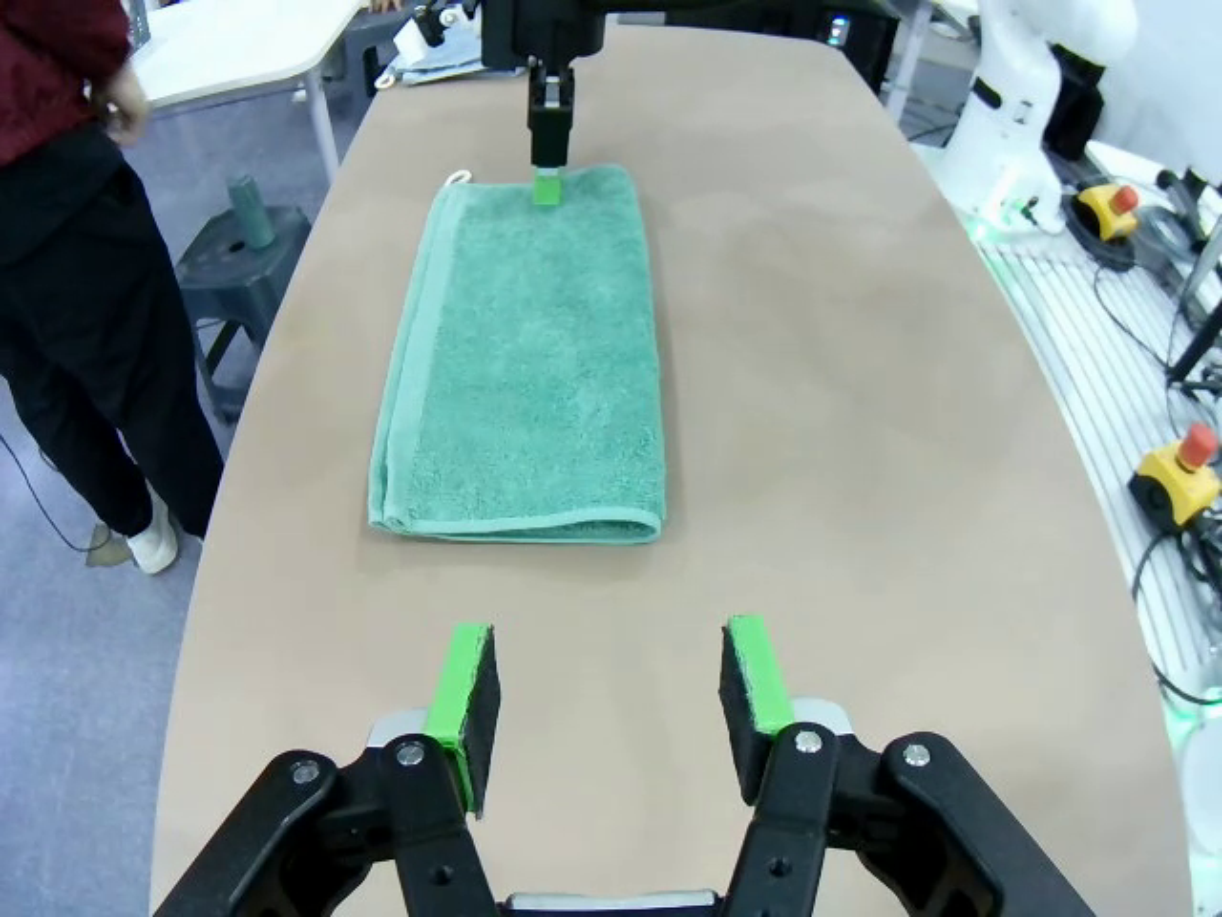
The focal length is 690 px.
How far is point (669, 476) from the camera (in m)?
0.41
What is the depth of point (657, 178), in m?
0.59
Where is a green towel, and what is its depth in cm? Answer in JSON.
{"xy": [520, 421], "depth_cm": 41.7}
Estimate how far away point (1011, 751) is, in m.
0.32
